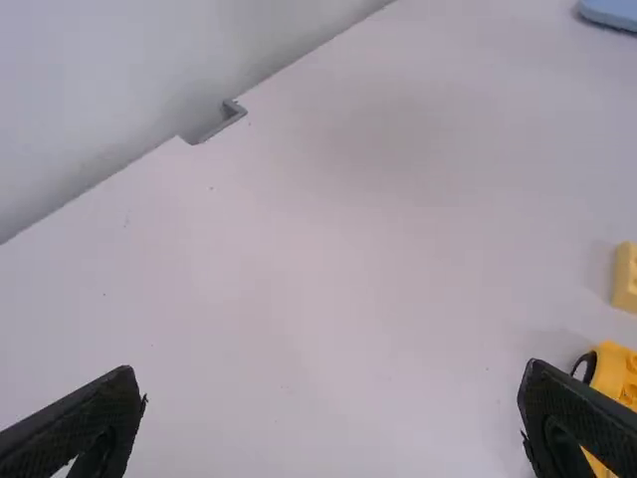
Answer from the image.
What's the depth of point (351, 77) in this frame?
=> 40.8cm
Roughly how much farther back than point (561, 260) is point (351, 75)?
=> 15.2cm
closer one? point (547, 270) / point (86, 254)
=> Point (547, 270)
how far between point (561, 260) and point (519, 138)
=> 12.4cm
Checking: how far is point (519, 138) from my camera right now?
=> 32.9cm
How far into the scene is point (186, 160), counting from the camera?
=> 35.2cm
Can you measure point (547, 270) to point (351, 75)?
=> 27.7cm
